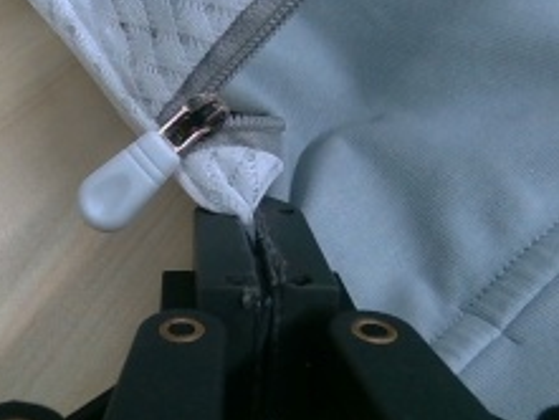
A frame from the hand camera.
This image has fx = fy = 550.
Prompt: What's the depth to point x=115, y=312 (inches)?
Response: 5.1 in

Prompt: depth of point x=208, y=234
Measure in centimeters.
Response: 8.7 cm

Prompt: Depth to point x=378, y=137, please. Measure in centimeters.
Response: 14.0 cm

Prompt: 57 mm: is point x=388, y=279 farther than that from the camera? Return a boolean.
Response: true

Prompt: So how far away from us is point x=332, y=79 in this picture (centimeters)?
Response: 14.3 cm

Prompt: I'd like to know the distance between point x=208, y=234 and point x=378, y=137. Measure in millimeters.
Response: 68 mm

